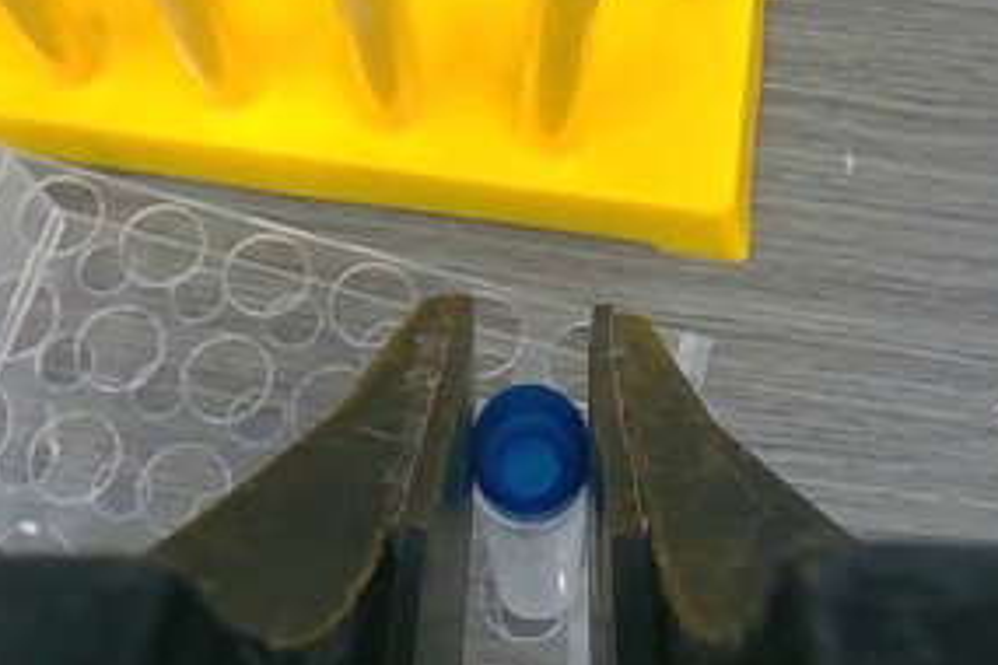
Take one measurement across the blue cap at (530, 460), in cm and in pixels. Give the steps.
Physical size ≈ 1.3 cm
Endpoints: (530, 386), (530, 519)
Apparent size = 519 − 386 = 133 px
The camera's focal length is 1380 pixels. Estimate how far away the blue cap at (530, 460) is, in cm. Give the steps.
Distance = focal length × physical size / apparent size = 1380 × 1.3 / 133 = 13.5 cm
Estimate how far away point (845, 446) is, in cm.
25.2
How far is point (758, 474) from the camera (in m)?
0.097
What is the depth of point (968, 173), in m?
0.274
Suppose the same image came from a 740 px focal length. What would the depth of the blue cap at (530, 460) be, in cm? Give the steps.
Distance = focal length × physical size / apparent size = 740 × 1.3 / 133 = 7.2 cm
